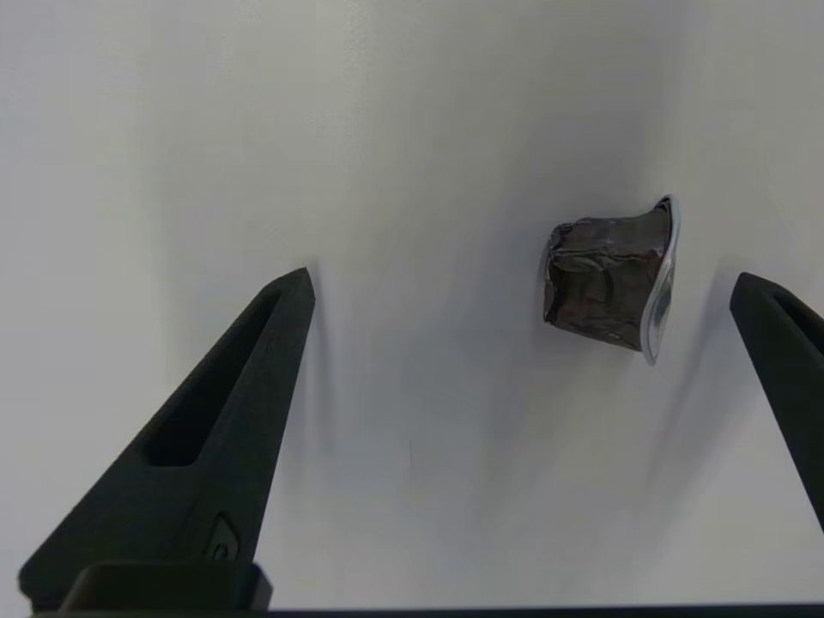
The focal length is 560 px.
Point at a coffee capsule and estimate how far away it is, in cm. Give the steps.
Pixel: (609, 278)
Edges: (544, 250), (672, 283)
Size in the image = √((672 − 544)² + (283 − 250)²) = 132 px
Actual size ≈ 2.7 cm
Depth = focal length × actual size / size in the image = 560 × 2.7 / 132 = 11.5 cm
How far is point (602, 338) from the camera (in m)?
0.121
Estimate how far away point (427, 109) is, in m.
0.113
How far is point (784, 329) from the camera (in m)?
0.100
